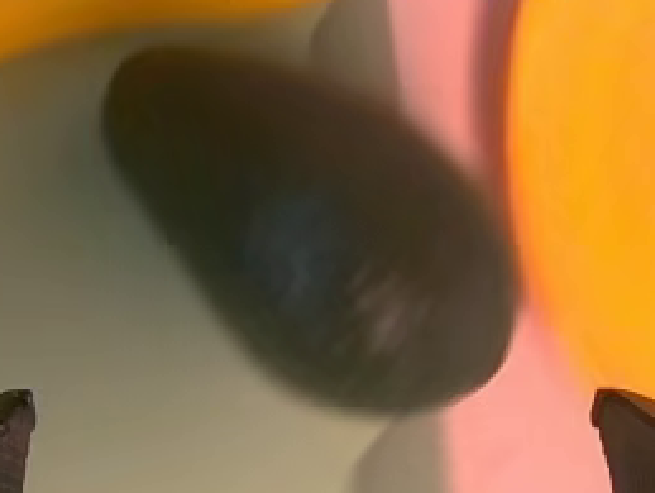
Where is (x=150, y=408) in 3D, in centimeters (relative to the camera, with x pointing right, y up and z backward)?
(-3.9, -3.5, -21.4)

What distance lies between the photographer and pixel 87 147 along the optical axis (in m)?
0.21

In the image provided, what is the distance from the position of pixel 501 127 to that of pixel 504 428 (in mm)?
74

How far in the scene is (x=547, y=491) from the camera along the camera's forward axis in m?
0.26

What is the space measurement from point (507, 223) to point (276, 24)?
0.07 m

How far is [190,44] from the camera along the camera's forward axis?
0.22 m

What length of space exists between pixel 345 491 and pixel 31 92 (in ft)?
0.37

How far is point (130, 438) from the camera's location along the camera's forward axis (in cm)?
21.2

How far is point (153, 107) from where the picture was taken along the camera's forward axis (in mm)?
200

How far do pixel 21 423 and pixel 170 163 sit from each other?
3.37 inches

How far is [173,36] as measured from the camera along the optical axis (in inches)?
8.78

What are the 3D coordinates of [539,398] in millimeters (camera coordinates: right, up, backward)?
(53, -39, -256)

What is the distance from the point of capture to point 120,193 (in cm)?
21.6

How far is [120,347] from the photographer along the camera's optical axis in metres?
0.21

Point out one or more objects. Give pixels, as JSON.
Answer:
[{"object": "avocado", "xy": [322, 228]}]
